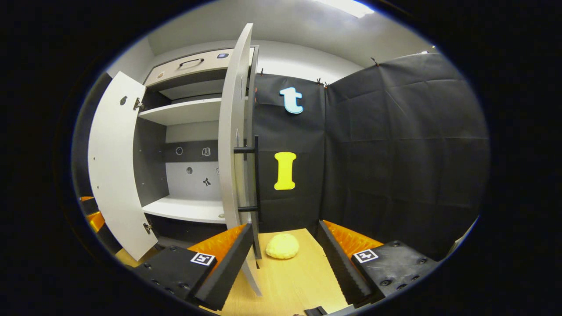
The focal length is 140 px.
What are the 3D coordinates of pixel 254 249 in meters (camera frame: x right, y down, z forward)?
(-0.106, 0.386, 0.435)

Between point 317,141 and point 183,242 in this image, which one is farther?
point 317,141

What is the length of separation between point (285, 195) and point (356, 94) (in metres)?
1.089

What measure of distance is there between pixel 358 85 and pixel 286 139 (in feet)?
2.574

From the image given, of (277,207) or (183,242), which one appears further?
(277,207)

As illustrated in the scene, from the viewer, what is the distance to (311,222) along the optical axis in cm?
117.7

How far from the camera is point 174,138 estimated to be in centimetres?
55.7

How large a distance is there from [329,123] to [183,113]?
1.102 m

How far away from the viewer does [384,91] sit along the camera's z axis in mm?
609

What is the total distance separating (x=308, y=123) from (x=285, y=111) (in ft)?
0.768

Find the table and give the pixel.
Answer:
[290, 281]

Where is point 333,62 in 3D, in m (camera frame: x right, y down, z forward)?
(0.684, -1.470, 1.304)

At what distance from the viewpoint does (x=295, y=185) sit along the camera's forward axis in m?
1.141

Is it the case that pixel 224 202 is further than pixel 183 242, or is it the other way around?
pixel 183 242

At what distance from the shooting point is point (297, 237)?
76.8 centimetres

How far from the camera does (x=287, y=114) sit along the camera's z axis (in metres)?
1.122

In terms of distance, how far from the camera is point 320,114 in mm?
1191

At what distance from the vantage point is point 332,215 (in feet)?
3.490
